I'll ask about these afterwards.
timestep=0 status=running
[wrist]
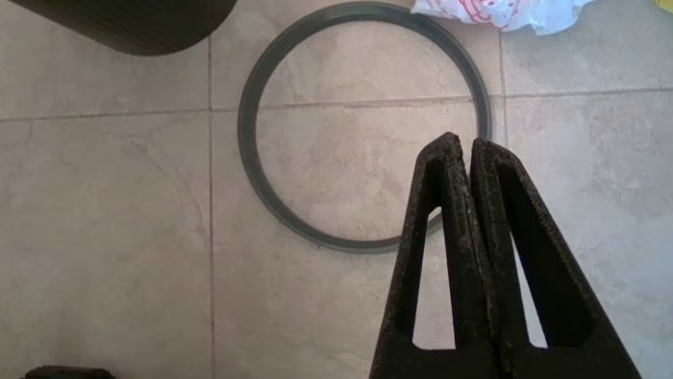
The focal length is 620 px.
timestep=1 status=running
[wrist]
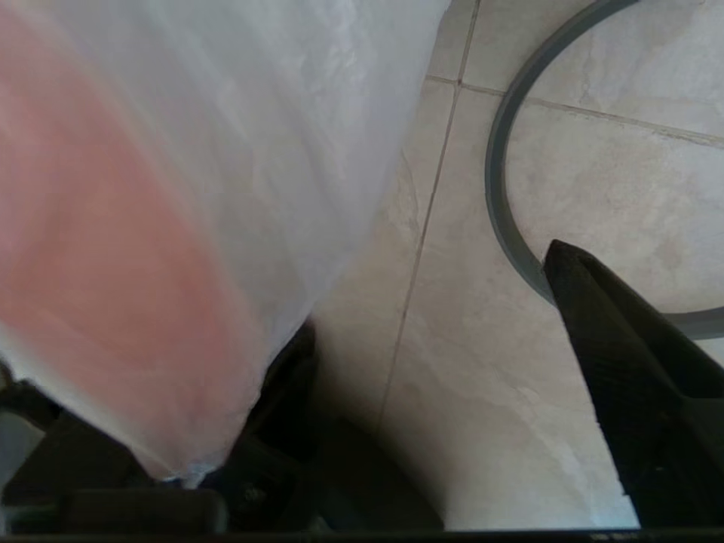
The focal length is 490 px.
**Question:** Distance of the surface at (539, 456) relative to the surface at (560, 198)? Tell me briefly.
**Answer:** I get 27.0 cm.

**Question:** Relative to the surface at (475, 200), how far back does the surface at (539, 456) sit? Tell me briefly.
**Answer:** 9.2 cm.

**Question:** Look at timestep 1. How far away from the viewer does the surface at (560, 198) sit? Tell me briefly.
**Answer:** About 36.5 cm from the camera.

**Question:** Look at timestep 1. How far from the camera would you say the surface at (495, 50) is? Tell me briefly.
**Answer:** Approximately 33.6 cm.

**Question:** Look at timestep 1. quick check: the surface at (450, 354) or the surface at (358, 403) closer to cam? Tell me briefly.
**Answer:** The surface at (450, 354) is closest.

